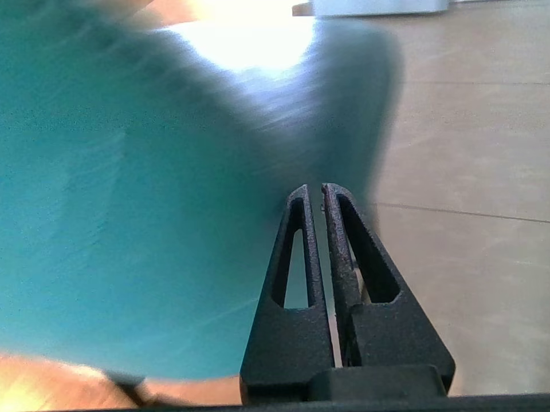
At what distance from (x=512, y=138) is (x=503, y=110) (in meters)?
0.14

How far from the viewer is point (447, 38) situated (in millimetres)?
1463

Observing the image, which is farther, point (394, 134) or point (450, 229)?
point (394, 134)

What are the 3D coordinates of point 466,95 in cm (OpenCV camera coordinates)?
(64.0, -37.2, 120.8)

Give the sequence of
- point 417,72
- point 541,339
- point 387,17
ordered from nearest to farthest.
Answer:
point 541,339 → point 417,72 → point 387,17

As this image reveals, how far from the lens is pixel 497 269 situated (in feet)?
2.60

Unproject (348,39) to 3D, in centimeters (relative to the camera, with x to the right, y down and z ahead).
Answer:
(6.3, -14.4, 31.7)

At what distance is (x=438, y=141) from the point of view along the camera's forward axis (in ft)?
3.58

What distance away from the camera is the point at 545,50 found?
1281mm

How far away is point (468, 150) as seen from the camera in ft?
3.42

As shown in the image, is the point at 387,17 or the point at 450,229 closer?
the point at 450,229

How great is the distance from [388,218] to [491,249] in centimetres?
24.9

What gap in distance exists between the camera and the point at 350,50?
0.30 metres

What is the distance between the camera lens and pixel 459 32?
146.9 centimetres

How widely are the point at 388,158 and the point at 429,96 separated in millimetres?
338

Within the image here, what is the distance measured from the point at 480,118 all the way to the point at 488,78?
235 millimetres

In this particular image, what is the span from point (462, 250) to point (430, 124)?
1.563 feet

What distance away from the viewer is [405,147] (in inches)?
43.44

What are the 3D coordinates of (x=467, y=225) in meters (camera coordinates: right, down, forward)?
(0.472, 0.049, 0.883)

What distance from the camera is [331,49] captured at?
0.30 meters

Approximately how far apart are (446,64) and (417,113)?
316 millimetres

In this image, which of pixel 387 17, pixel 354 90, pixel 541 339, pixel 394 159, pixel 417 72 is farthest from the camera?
pixel 387 17
